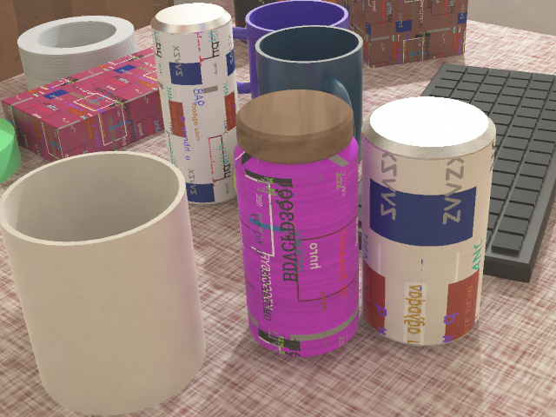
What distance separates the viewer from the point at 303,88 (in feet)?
1.882

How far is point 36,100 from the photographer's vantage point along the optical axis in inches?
26.47

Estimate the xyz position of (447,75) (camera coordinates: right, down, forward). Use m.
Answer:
(0.151, -0.118, 0.726)

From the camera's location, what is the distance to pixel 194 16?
1.735 ft

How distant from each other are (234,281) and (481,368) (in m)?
0.160

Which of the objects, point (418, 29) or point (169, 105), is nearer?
point (169, 105)

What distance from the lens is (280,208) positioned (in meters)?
0.389

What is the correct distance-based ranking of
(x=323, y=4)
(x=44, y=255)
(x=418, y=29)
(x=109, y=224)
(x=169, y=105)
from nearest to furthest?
1. (x=44, y=255)
2. (x=109, y=224)
3. (x=169, y=105)
4. (x=323, y=4)
5. (x=418, y=29)

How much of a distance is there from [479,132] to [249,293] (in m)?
0.144

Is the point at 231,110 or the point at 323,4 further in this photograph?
the point at 323,4

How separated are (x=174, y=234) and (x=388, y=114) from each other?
0.125 meters

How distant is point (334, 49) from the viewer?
2.072 feet

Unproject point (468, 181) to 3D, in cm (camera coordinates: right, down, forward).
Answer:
(9.1, -1.3, 39.1)

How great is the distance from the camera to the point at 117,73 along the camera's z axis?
715 millimetres

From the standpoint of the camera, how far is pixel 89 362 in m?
0.395

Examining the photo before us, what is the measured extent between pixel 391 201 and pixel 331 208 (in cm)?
3.2

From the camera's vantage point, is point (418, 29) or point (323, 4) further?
point (418, 29)

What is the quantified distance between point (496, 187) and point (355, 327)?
0.169 metres

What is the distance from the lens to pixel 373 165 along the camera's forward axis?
0.402 metres

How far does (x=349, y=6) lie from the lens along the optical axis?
32.39 inches

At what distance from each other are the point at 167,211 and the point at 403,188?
113 mm

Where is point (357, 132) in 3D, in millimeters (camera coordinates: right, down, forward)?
(59, -57, 612)

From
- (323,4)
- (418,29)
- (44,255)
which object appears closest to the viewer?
(44,255)
